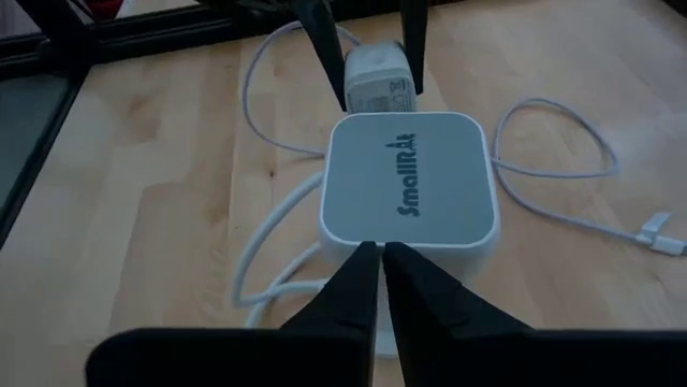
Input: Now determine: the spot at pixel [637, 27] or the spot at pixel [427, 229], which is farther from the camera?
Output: spot at pixel [637, 27]
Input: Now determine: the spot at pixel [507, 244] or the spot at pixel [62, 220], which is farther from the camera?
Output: spot at pixel [62, 220]
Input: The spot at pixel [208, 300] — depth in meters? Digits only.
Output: 0.255
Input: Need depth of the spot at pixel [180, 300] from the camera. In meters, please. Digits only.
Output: 0.257
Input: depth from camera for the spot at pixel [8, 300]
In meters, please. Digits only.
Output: 0.271
